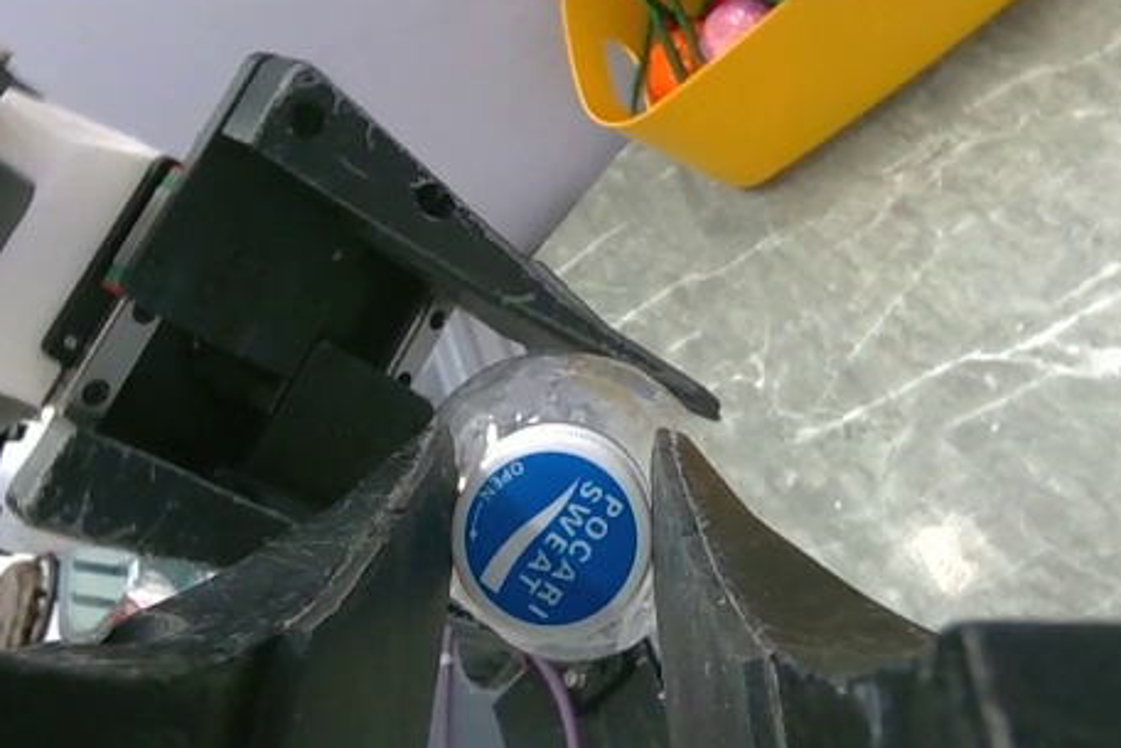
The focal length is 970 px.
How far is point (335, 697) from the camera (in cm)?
8.0
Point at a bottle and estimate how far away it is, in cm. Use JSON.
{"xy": [554, 431], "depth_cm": 13.9}
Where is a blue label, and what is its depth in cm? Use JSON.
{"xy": [549, 525], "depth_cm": 13.8}
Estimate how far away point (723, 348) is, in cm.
59.9
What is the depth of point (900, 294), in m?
0.518
